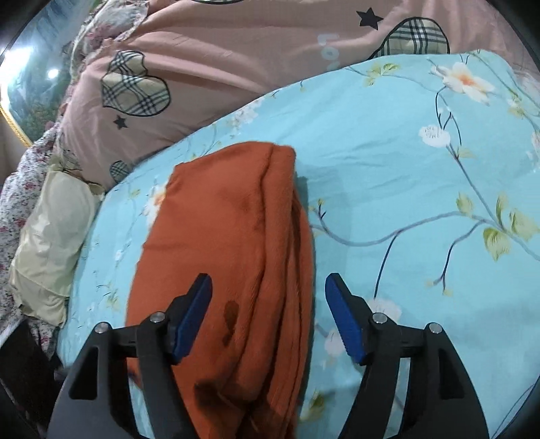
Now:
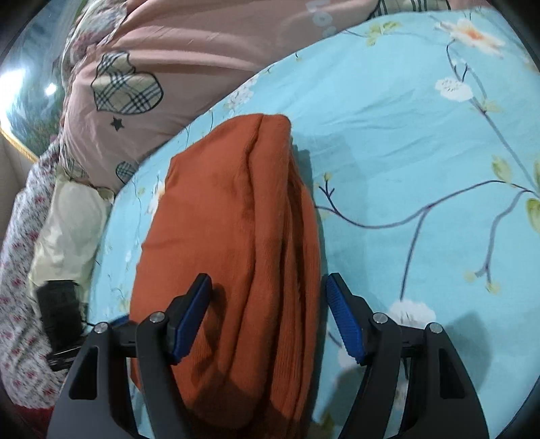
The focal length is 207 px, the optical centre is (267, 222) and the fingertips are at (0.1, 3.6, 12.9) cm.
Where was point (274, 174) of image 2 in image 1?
[283, 197]
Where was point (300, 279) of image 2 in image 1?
[298, 283]
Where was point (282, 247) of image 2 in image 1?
[286, 258]
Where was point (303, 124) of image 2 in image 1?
[303, 154]
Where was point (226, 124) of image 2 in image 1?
[238, 147]
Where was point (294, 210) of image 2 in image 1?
[294, 227]
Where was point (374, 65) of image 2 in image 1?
[370, 106]
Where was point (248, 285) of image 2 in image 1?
[256, 288]
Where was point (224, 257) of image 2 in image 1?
[232, 263]
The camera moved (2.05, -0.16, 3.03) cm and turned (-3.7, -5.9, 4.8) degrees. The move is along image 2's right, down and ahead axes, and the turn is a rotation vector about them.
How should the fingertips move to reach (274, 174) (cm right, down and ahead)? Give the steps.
In image 1: (283, 197)
Lens distortion: small
Without the rotation = (283, 197) rotated by (3.7, 5.9, -4.8) degrees = (302, 181)
Parallax in x = 302 - 274 = 28 px
Pixels from centre = 302 - 267 = 35 px
Depth = (focal length * move right - pixels from centre * move ahead) / parallax = (207 * 2.05 - 35 * 3.03) / 28 = (424.35 - 106.05) / 28 = 318.3 / 28 = 11.4 cm
Right of the camera = (x - centre x) * depth / focal length = (274 - 267) * 11.4 / 207 = 0.4 cm
Down from the camera = (y - centre y) * depth / focal length = (174 - 222) * 11.4 / 207 = -2.6 cm
From the fingertips = (right, down, depth) - fingertips = (0.4, -2.6, 11.4) - (0.1, 3.6, 12.9) = (0.3, -6.2, -1.5) cm
Between the fingers? no
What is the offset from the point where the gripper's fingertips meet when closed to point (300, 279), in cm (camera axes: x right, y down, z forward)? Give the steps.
In image 1: (298, 283)
Lens distortion: small
Without the rotation = (298, 283) rotated by (3.7, 5.9, -4.8) degrees = (324, 266)
Parallax in x = 324 - 300 = 24 px
Pixels from centre = 324 - 267 = 57 px
Depth = (focal length * move right - pixels from centre * move ahead) / parallax = (207 * 2.05 - 57 * 3.03) / 24 = (424.35 - 172.71) / 24 = 251.64 / 24 = 10.5 cm
Right of the camera = (x - centre x) * depth / focal length = (300 - 267) * 10.5 / 207 = 1.7 cm
Down from the camera = (y - centre y) * depth / focal length = (279 - 222) * 10.5 / 207 = 2.9 cm
From the fingertips = (right, down, depth) - fingertips = (1.7, 2.9, 10.5) - (0.1, 3.6, 12.9) = (1.6, -0.7, -2.4) cm
Between the fingers? maybe
